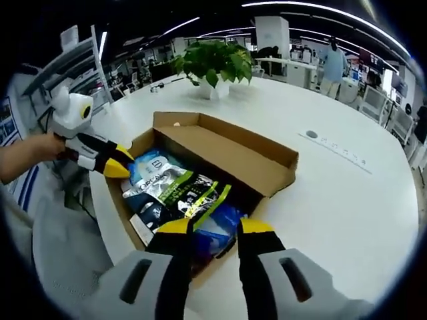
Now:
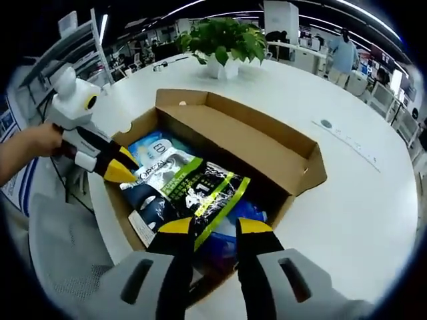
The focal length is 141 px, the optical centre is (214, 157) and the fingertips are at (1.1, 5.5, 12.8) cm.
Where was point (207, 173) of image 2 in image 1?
[196, 183]
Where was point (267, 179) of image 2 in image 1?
[245, 185]
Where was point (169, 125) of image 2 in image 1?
[165, 144]
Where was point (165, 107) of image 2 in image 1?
[161, 127]
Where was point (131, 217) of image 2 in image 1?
[132, 220]
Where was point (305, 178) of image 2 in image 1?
[281, 183]
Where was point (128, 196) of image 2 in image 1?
[130, 202]
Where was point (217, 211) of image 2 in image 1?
[203, 212]
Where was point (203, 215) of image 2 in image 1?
[191, 215]
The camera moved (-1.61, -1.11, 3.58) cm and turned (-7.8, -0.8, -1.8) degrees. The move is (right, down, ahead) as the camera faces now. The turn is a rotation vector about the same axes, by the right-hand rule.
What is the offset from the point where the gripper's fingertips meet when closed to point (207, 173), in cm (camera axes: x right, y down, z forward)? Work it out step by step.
In image 1: (196, 183)
Lens distortion: small
Without the rotation = (196, 183) rotated by (7.8, 0.8, 1.8) degrees = (198, 163)
Shift in y = 163 − 173 = -10 px
Pixels from centre = 163 − 157 = 6 px
Depth = (focal length × move down − pixels from centre × move ahead) ÷ shift = (141 × (-1.11) − 6 × 3.58) ÷ (-10) = (-156.51 − 21.48) ÷ (-10) = -177.99 ÷ (-10) = 17.8 cm
Right of the camera = (x − centre x) × depth ÷ focal length = (207 − 214) × 17.8 ÷ 141 = -0.9 cm
Down from the camera = (y − centre y) × depth ÷ focal length = (173 − 157) × 17.8 ÷ 141 = 2.0 cm
From the fingertips = (right, down, depth) − fingertips = (-0.9, 2.0, 17.8) − (1.1, 5.5, 12.8) = (-2.0, -3.5, 5.0) cm
Is that point where the fingertips would close? no
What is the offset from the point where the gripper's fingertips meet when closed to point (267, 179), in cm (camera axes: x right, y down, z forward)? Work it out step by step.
In image 1: (245, 185)
Lens distortion: too large to triangulate
Depth by eye ≈ 14.1 cm
Right of the camera ≈ 5.6 cm
Down from the camera ≈ 2.3 cm
From the fingertips = (right, down, depth) − fingertips = (5.6, 2.3, 14.1) − (1.1, 5.5, 12.8) = (4.5, -3.2, 1.3) cm
Is that point where the fingertips would close? no
